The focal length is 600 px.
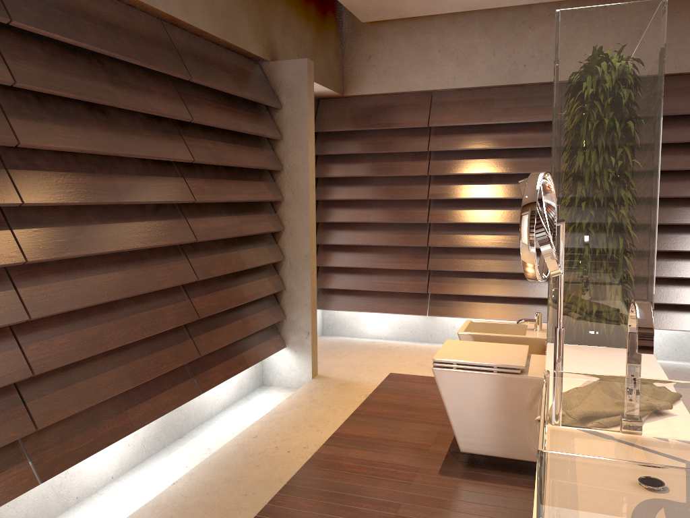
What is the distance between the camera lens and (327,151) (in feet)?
16.4

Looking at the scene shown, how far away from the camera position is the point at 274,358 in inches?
154

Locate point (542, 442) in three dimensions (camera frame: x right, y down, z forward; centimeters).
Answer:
(28, 26, 84)

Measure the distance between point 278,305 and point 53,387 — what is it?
5.97 ft

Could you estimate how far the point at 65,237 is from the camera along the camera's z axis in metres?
2.15

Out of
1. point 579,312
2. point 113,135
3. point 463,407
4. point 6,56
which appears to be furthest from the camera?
point 463,407

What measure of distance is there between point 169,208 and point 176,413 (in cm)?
106

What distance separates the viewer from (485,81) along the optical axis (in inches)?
181

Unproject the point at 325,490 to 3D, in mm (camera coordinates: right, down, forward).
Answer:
(-79, 917, 2368)

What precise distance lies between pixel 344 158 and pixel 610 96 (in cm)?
312

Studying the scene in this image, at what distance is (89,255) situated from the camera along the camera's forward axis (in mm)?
2223

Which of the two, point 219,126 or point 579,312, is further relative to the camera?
point 219,126

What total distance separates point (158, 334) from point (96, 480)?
0.66 metres

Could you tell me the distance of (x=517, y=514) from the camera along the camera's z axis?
2181 mm

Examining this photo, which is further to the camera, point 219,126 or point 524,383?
point 219,126

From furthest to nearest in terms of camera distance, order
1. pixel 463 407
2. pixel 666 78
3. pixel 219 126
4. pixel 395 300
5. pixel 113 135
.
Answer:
pixel 395 300, pixel 666 78, pixel 219 126, pixel 463 407, pixel 113 135

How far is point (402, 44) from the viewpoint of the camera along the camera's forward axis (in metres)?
4.78

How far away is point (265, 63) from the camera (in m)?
3.73

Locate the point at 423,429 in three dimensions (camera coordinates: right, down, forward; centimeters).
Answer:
(39, 85, 299)

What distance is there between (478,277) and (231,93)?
252 cm

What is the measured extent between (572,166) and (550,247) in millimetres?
1350

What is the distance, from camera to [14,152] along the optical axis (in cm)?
200

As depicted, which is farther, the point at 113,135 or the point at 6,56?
the point at 113,135
